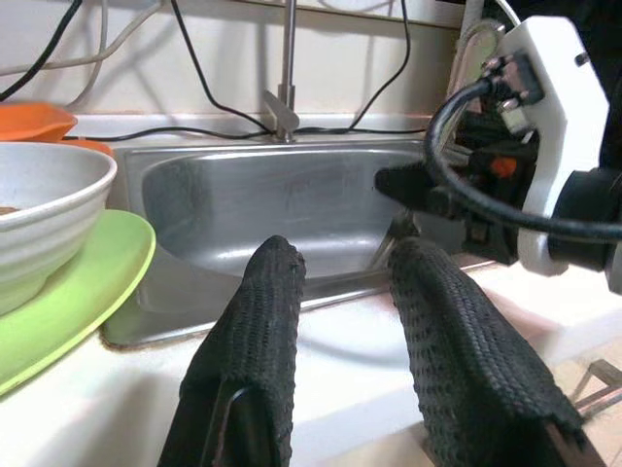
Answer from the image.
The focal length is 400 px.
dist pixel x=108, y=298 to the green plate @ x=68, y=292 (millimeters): 23
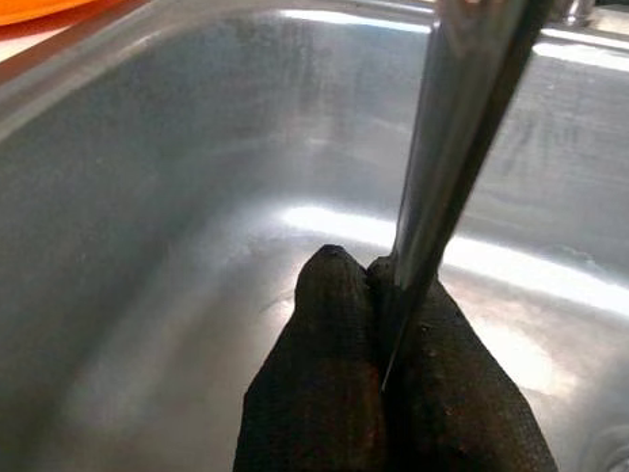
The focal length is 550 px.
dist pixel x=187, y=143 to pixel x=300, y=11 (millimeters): 112
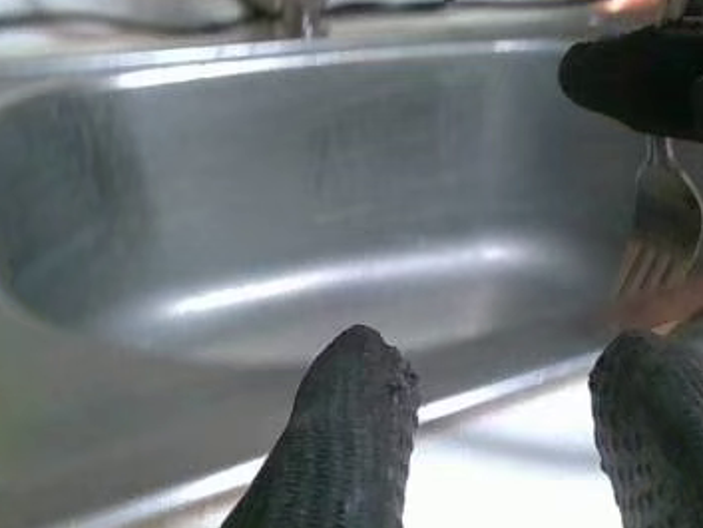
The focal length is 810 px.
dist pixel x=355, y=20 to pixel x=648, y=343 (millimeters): 582
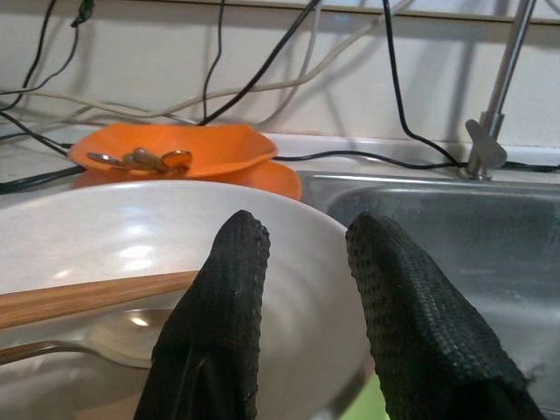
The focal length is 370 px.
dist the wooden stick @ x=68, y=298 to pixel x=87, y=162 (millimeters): 170
